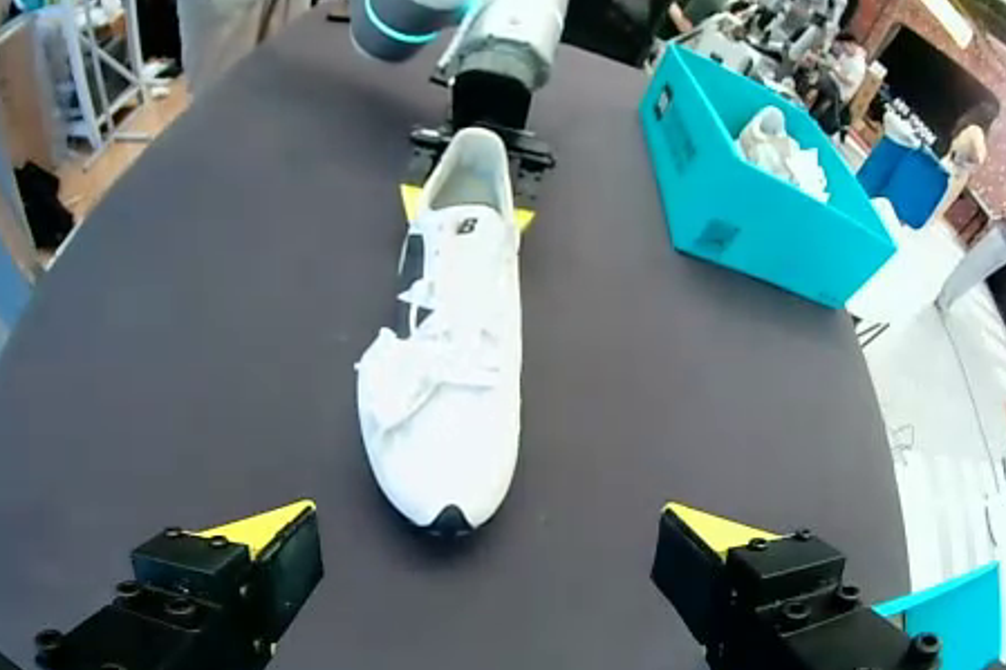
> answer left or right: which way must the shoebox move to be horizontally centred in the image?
left
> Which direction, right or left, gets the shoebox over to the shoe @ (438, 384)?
left
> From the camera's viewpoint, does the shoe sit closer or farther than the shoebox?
closer
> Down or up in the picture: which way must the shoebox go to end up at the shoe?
down
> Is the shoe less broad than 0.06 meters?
no
